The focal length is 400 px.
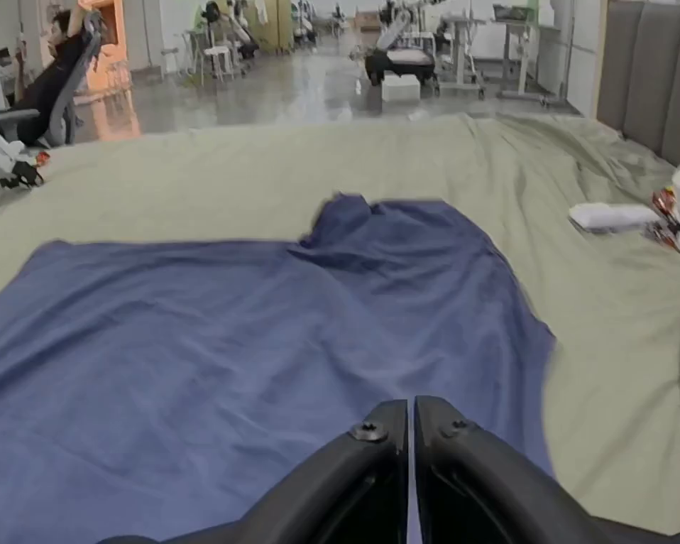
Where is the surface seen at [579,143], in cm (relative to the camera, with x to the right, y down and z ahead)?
(46.6, -24.8, 66.5)

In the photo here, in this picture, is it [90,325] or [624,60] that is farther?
[624,60]

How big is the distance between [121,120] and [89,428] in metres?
4.48

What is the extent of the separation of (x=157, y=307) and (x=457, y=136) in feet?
2.20

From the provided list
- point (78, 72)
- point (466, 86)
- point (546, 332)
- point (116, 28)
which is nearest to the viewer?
point (546, 332)

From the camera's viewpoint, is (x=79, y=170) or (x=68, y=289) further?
(x=79, y=170)

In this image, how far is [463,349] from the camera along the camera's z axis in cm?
32.2

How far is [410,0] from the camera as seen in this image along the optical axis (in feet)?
10.44

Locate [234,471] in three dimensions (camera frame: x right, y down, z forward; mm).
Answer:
(-78, 140, 262)

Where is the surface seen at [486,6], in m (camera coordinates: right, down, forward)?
(1.822, -3.511, 4.282)

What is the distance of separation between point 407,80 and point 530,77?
58.90 inches

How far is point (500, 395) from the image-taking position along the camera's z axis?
27.4 centimetres

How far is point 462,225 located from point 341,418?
0.28m

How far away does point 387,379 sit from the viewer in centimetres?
31.6

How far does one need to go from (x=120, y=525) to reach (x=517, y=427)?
29.0cm

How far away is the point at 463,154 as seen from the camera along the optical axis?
69.6cm

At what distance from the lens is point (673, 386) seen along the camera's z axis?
0.26m

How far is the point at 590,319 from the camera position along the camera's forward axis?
0.34 metres

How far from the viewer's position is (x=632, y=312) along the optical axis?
0.33 meters

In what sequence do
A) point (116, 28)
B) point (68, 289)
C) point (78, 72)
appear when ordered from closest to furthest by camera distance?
point (68, 289) < point (78, 72) < point (116, 28)

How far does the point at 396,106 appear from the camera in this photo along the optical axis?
301.6 cm

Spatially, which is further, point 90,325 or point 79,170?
point 79,170

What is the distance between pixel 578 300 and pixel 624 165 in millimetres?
427
